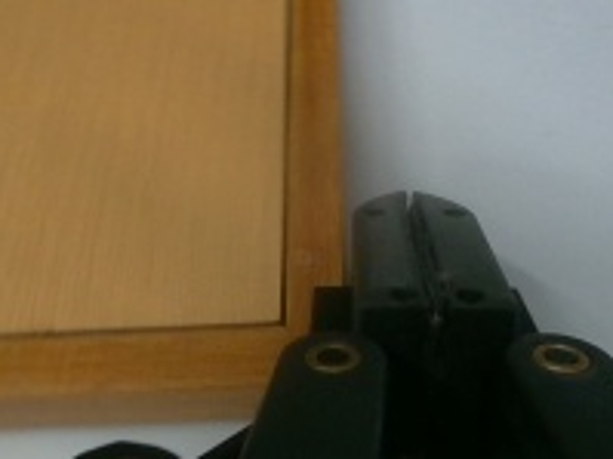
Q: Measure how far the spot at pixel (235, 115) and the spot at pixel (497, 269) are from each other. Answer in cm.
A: About 5 centimetres.
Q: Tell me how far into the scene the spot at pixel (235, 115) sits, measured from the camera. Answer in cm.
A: About 10 centimetres.
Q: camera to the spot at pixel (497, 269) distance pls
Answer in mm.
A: About 77 millimetres.
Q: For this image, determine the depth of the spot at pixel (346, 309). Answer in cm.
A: About 8 centimetres.
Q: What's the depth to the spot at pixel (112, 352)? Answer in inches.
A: About 3 inches.
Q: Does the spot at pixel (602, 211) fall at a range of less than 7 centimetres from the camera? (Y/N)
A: N.
